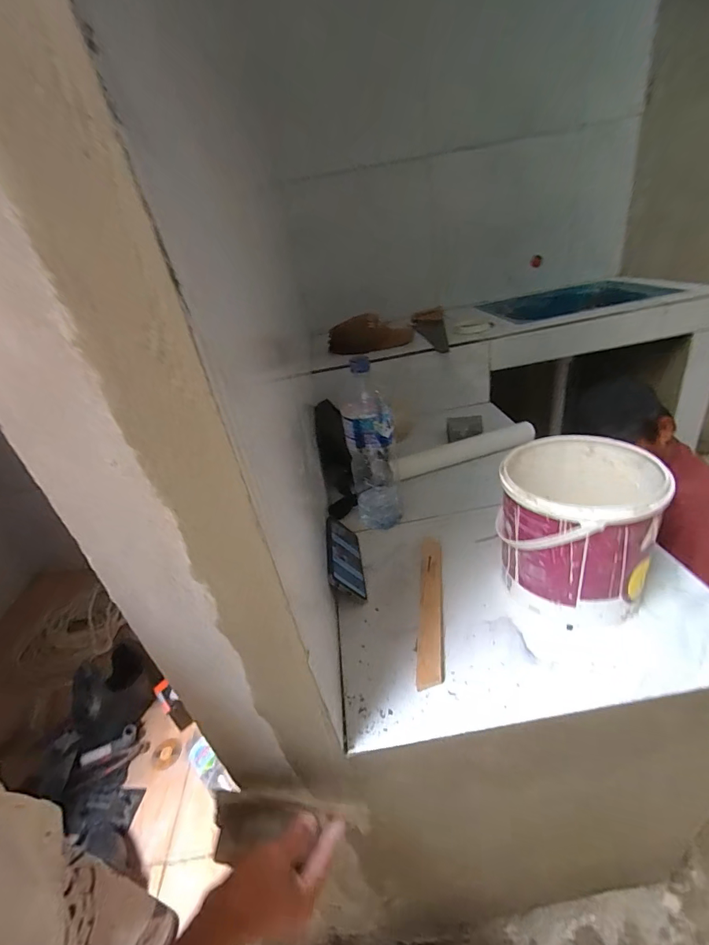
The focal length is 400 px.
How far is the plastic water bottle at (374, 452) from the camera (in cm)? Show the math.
Edge pixels: (356, 356), (384, 529)
Physical size across the line of sight ≈ 31.2 cm
Size in pixels = sqrt((384 - 356)^2 + (529 - 356)^2) = 175 px
Depth = focal length * physical size / size in pixels = 400 * 31.2 / 175 = 71.3 cm
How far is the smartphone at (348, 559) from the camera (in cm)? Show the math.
Edge pixels: (338, 521), (349, 595)
Physical size across the line of sight ≈ 12.6 cm
Size in pixels = sqrt((349 - 338)^2 + (595 - 521)^2) = 75 px
Depth = focal length * physical size / size in pixels = 400 * 12.6 / 75 = 67.2 cm
